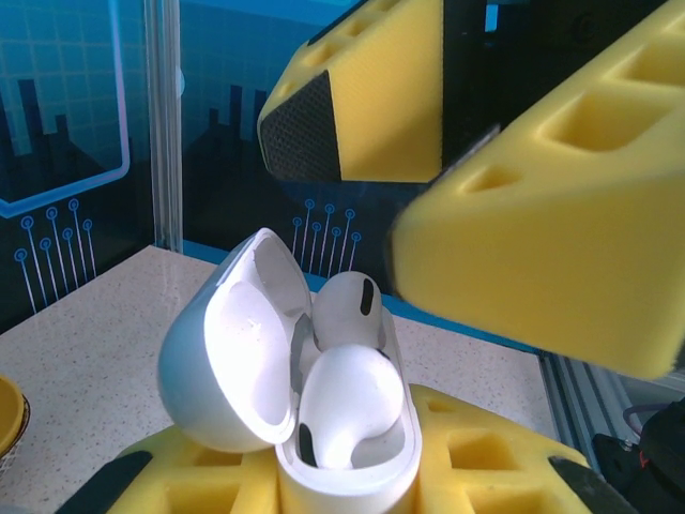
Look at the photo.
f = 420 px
<question>If the lid at pixel column 227, row 393 and the white earbud at pixel column 353, row 393 were packed into a tray keeping their left-to-right order from the photo, which end would the white earbud at pixel column 353, row 393 go in, right or left?
A) left
B) right</question>
<answer>B</answer>
<question>One person says the lid at pixel column 227, row 393 is left of the white earbud at pixel column 353, row 393 in the camera view; another says right. Which word did the correct person use: left or right?
A) right
B) left</question>
<answer>B</answer>
